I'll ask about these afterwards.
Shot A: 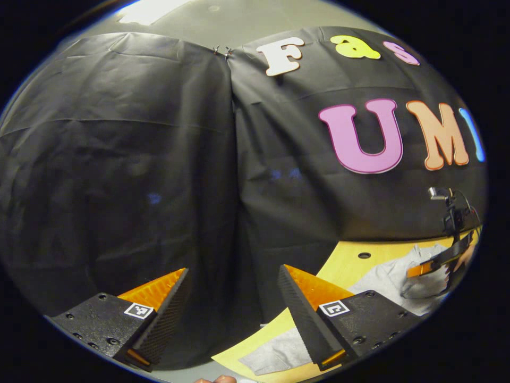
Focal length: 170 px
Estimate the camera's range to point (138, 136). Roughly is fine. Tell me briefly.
Roughly 14 inches.
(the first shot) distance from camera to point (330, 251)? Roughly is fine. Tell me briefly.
Approximately 27 inches.
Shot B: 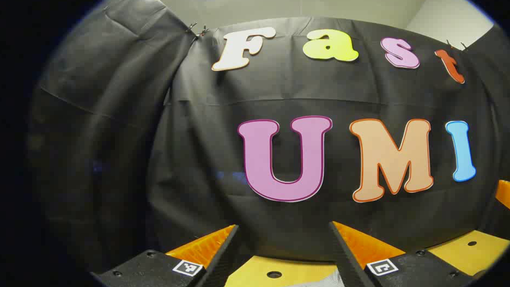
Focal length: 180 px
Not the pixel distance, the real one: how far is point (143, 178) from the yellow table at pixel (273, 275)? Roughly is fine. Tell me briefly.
Straight line: 26 inches.
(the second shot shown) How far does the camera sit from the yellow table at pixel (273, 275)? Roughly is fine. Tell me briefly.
Close to 17 inches.
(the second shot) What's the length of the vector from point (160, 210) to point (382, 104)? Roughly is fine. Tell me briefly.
It comes to 39 inches.
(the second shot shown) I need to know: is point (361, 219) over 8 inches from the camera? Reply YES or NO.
YES.
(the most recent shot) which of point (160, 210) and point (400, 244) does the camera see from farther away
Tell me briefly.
Looks like point (160, 210).
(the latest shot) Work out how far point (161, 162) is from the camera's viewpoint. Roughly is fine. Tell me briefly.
About 26 inches.
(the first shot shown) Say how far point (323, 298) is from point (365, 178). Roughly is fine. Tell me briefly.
About 25 inches.
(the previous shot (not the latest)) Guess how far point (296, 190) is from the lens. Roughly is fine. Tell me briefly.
It's roughly 29 inches from the lens.
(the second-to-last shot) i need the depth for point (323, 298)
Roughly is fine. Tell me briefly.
It's 3 inches away.
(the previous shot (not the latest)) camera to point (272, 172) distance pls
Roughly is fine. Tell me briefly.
Close to 29 inches.
